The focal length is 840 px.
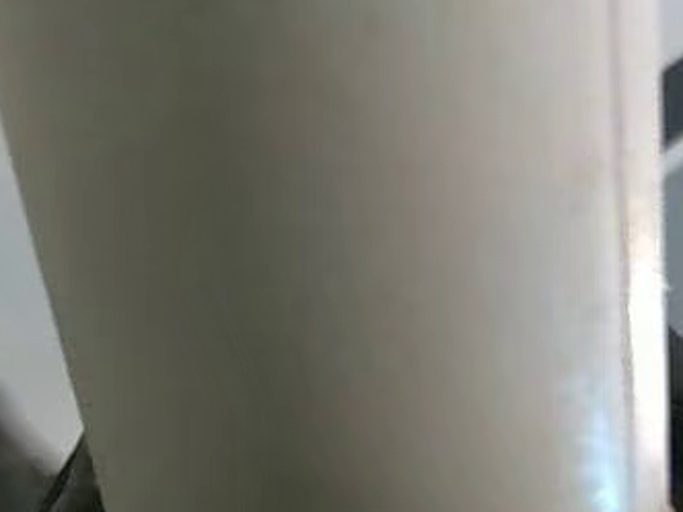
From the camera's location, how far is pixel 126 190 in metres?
0.055

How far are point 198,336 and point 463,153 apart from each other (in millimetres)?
22

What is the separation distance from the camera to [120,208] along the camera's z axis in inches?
2.21

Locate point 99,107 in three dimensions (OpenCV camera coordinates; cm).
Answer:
(-1.6, -1.0, 5.4)

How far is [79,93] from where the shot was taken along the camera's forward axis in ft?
0.177

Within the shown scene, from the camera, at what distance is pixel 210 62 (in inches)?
2.04

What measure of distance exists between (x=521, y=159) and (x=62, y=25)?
0.103ft

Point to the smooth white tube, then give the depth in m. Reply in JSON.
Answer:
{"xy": [311, 233], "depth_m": 0.055}

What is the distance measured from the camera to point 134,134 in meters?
0.054

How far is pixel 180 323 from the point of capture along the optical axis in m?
0.057

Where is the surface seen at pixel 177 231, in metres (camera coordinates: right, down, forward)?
(-0.011, -0.002, 0.055)

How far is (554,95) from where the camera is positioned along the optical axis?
5.7 centimetres

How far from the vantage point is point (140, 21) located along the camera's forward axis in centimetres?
5.1
